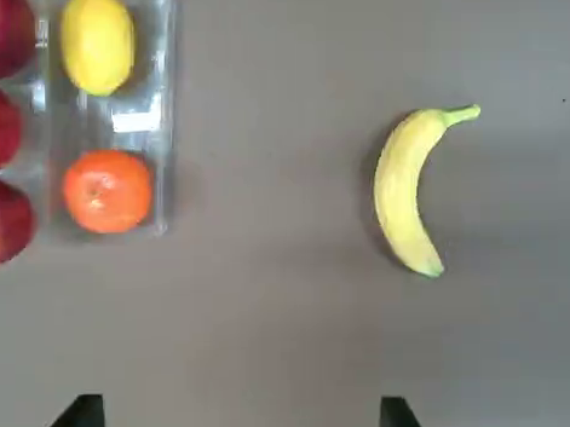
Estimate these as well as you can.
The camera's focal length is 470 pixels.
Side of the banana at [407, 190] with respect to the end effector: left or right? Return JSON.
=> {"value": "right"}
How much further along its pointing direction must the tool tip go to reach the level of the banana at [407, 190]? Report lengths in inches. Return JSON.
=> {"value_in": 12.1}
